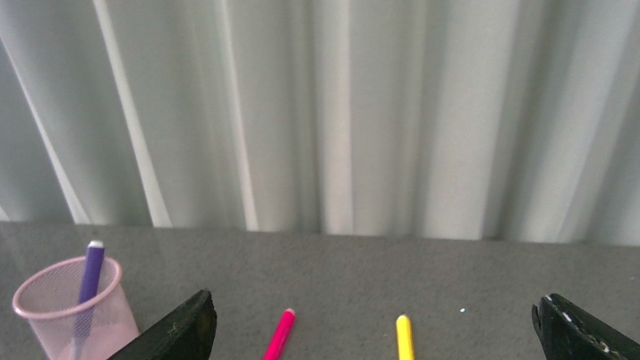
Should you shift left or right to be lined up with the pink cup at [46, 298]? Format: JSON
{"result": "left"}
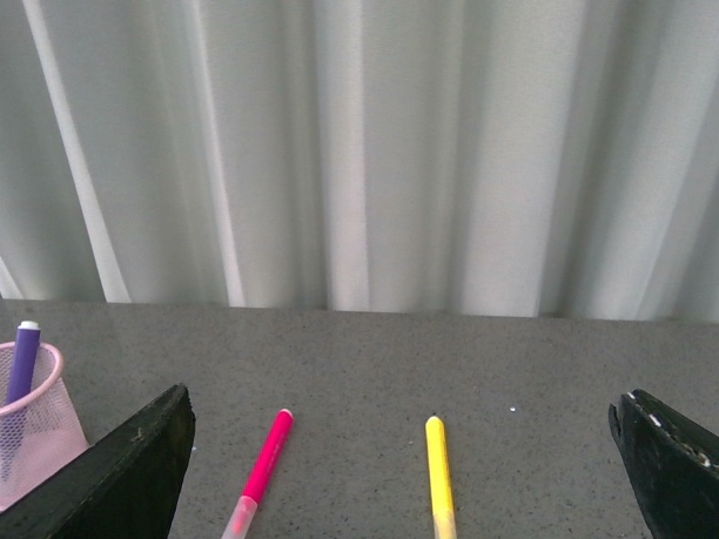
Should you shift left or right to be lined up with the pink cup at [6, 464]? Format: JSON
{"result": "left"}
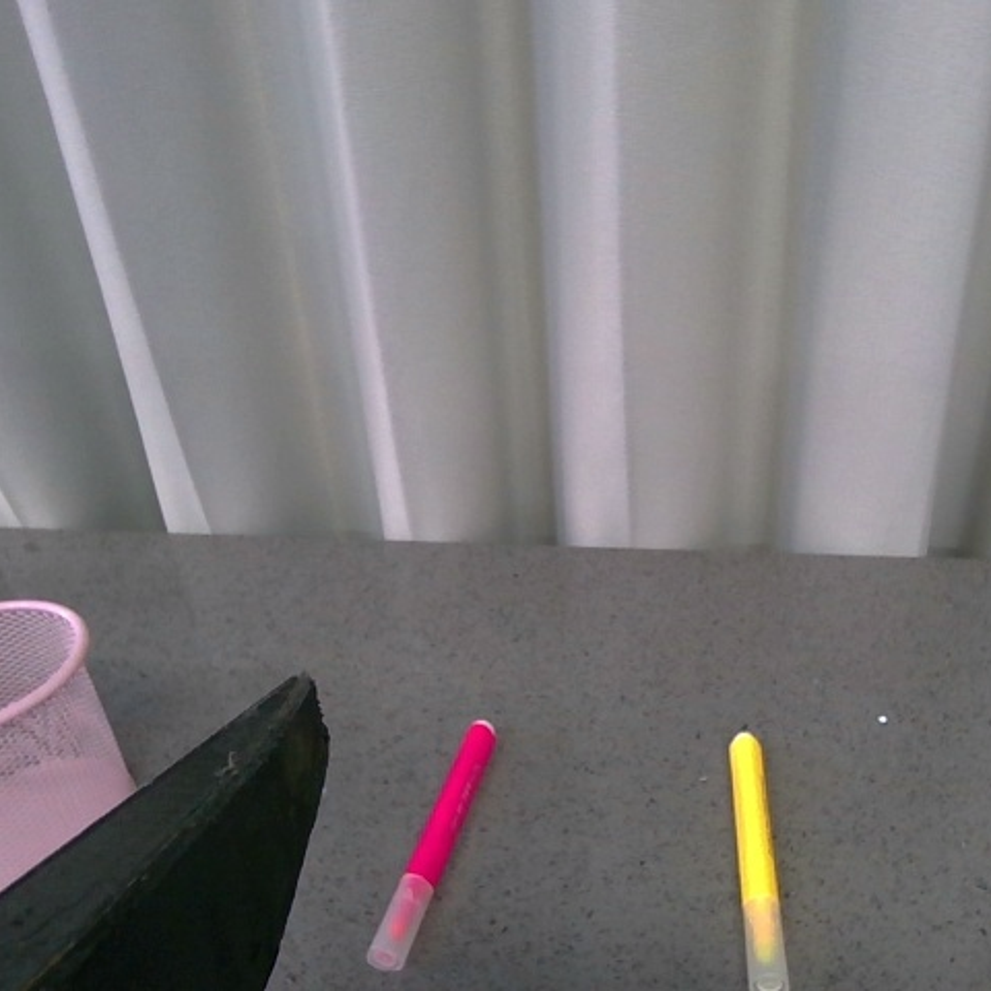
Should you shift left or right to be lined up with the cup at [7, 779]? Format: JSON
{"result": "left"}
